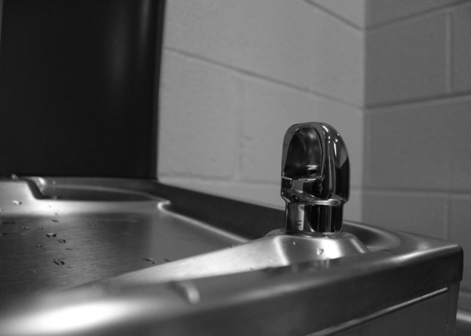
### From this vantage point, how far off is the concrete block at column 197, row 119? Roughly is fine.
Approx. 109 cm.

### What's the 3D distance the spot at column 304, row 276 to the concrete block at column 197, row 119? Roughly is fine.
Approx. 69 cm.

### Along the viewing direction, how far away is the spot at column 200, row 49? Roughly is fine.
Approx. 110 cm.

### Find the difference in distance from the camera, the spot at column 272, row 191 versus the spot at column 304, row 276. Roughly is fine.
Approx. 83 cm.

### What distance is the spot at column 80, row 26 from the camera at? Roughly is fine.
Approx. 89 cm.

